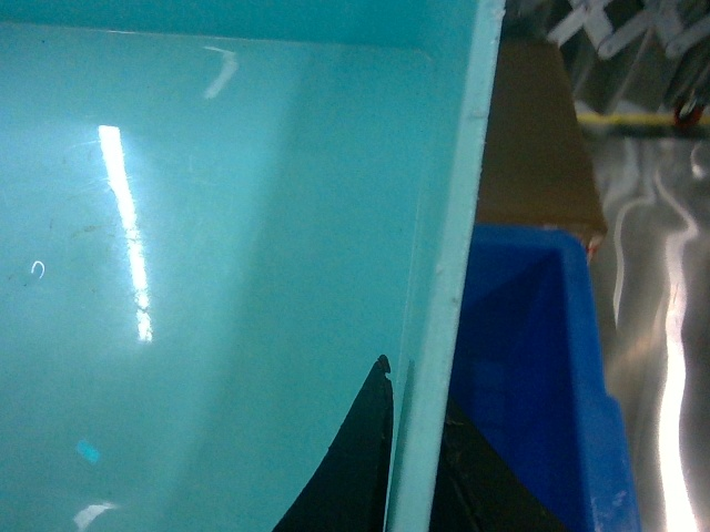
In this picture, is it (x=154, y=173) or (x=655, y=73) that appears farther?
(x=655, y=73)

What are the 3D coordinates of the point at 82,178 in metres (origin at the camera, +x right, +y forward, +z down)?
(-0.110, 0.176, -0.039)

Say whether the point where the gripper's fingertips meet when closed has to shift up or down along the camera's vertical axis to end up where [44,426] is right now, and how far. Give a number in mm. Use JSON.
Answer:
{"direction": "down", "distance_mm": 29}

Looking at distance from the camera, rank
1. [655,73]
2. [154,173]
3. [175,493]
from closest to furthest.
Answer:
[175,493]
[154,173]
[655,73]

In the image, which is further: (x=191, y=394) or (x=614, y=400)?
(x=614, y=400)

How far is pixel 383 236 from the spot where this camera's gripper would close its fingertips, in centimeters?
6.7

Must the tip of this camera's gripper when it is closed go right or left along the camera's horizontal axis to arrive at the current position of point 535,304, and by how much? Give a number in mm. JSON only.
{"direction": "right", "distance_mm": 119}

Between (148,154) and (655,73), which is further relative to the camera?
(655,73)

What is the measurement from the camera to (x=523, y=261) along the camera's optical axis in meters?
0.301

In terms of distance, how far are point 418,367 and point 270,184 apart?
0.383 ft

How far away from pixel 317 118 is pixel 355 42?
0.037m

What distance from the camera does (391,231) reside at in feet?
0.516

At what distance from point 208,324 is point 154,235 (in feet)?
0.134

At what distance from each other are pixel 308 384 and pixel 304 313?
0.081ft

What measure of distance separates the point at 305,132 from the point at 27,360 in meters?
0.133

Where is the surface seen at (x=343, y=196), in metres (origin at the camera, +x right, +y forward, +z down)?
(-0.006, 0.164, -0.029)

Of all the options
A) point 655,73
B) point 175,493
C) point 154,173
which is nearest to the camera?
point 175,493

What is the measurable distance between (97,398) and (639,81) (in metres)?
1.060

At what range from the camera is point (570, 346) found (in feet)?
0.806

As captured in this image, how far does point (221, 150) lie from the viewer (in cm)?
17.5

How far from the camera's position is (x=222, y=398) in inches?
5.88

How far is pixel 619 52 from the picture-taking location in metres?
0.847

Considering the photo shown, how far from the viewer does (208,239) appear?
6.49 inches

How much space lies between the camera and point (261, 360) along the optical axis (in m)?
0.152

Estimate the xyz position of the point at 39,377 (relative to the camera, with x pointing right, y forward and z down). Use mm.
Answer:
(-115, 160, 37)

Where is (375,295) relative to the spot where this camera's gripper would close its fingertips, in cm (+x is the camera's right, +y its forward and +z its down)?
(-0.4, 5.1, -1.6)

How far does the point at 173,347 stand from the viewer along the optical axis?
0.514 ft
